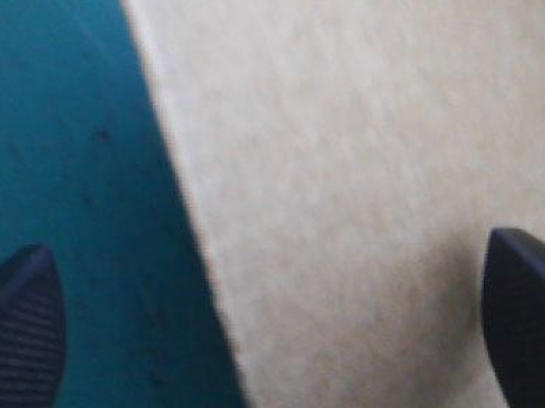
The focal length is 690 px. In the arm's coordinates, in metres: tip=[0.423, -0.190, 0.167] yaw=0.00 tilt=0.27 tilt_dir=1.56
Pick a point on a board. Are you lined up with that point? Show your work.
Board: pixel (367, 157)
Spot straight below the gripper: (273, 287)
Offset right in the image ≈ 0.016 m
Offset up in the image ≈ 0.024 m
Image right, in the arm's axes = (cos(yaw), sin(yaw)) = (cos(0.00), sin(0.00)) = (1.000, 0.000)
Image up, in the arm's axes = (-sin(yaw), cos(yaw)) = (0.000, 1.000)
Move = offset right × image right + offset up × image up = 0.016 × (1.000, 0.000) + 0.024 × (0.000, 1.000) = (0.016, 0.024) m
New position = tip + move = (0.423, -0.190) + (0.016, 0.024) = (0.439, -0.166) m
Length of the move = √(0.016² + 0.024²) = 0.029 m
Lined up (within 0.02 m)? 0.029 ≥ 0.02, so no
